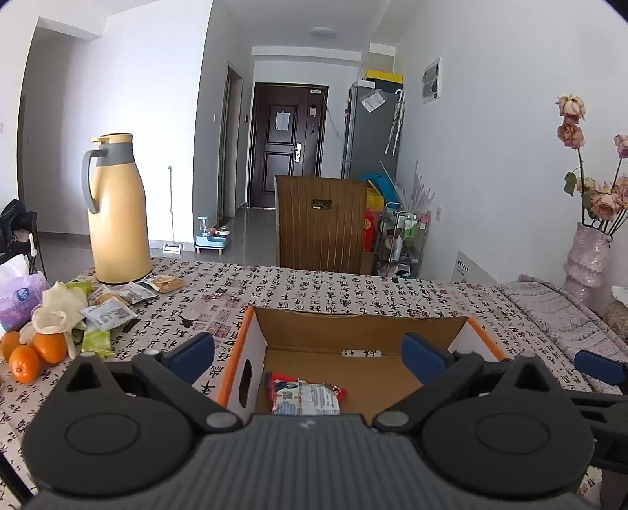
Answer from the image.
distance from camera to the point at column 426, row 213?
2.05 metres
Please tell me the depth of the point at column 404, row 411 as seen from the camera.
0.06 metres
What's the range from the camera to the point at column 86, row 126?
2.21 metres
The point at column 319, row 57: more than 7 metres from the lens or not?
no
